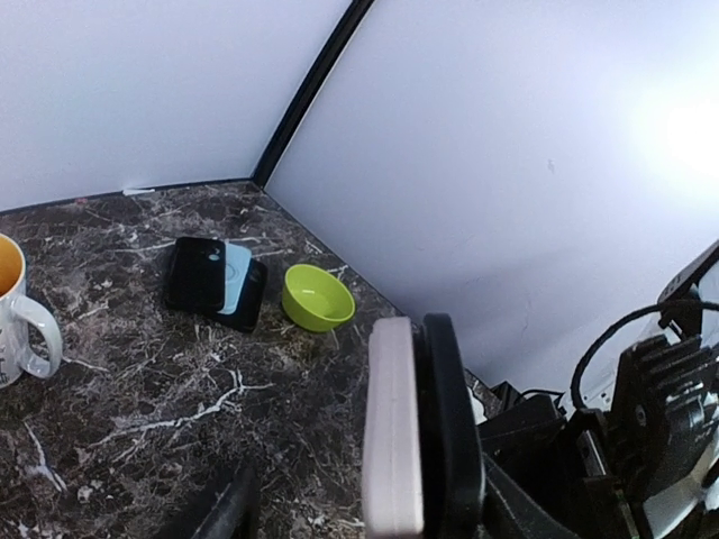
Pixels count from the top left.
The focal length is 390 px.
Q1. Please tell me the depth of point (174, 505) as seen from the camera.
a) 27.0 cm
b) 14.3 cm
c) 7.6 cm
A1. a

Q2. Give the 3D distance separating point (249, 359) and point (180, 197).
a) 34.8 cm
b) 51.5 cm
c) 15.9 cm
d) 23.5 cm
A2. a

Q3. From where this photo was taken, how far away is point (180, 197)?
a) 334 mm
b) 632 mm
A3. b

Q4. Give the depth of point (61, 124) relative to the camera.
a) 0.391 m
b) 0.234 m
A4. a

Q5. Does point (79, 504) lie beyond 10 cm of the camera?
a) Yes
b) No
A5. a

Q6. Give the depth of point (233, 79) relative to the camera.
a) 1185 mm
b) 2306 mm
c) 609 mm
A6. c

